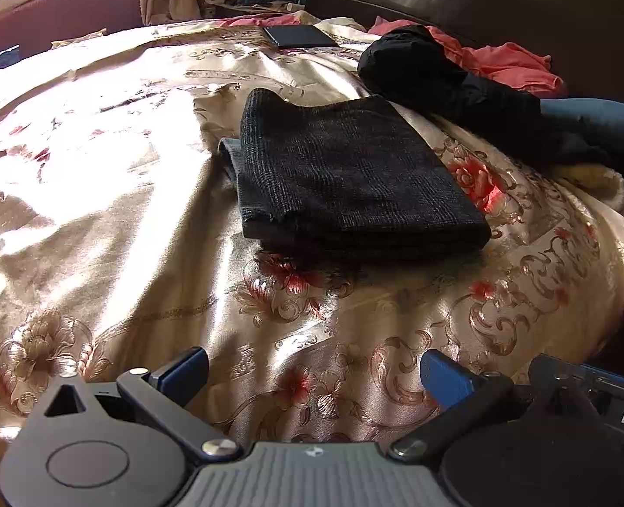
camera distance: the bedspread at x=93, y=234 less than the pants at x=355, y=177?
yes
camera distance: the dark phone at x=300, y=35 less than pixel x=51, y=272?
no
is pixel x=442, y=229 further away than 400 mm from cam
no
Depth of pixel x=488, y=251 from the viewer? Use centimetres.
approx. 28.7 cm
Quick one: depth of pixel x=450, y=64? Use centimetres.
approx. 42.8 cm
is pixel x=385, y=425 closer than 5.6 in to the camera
no
